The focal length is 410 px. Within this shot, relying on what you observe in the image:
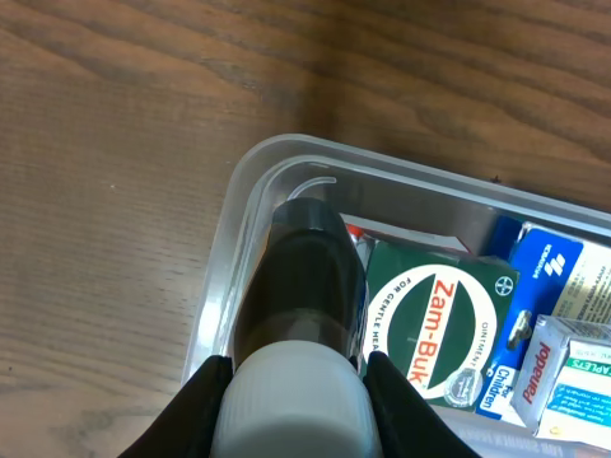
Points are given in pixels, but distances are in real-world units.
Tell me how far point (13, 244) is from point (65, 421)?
114 millimetres

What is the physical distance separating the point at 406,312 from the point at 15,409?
0.805 feet

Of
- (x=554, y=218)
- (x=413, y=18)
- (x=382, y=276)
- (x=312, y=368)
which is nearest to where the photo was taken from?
(x=312, y=368)

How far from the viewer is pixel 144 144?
0.702 ft

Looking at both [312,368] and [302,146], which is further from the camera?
[302,146]

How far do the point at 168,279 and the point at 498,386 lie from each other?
182 millimetres

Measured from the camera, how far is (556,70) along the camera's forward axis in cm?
21.2

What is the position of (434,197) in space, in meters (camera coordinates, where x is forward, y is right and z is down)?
(0.223, 0.068, -0.017)

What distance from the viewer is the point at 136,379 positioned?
0.241 m

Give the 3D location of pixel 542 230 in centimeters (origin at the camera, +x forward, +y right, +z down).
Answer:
(19.7, 11.1, 0.1)

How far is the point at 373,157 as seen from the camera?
0.218 m

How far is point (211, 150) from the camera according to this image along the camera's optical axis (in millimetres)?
216

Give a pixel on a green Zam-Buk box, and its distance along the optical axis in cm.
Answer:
(434,323), 16.4 cm

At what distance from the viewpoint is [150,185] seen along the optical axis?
0.716 ft

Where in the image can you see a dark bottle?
[302, 275]

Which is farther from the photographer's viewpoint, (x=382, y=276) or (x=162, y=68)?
(x=162, y=68)

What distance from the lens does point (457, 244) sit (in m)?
0.216

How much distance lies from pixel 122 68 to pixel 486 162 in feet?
0.637

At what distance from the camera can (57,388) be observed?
9.51 inches
